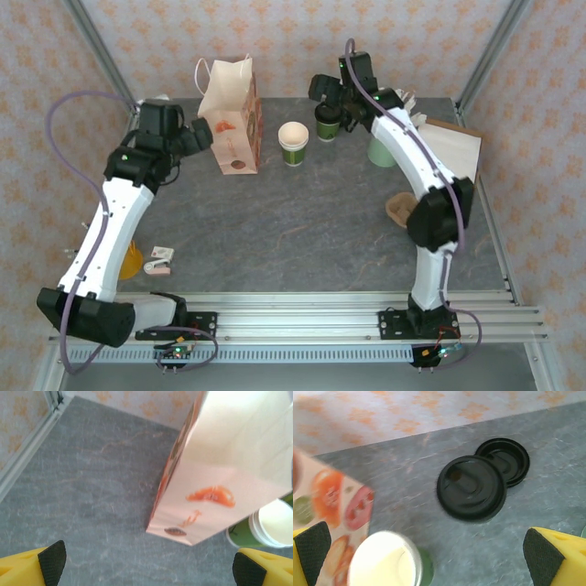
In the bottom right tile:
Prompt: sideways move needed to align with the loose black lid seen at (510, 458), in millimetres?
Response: 151 millimetres right

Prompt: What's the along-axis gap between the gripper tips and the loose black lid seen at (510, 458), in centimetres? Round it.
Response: ~25 centimetres

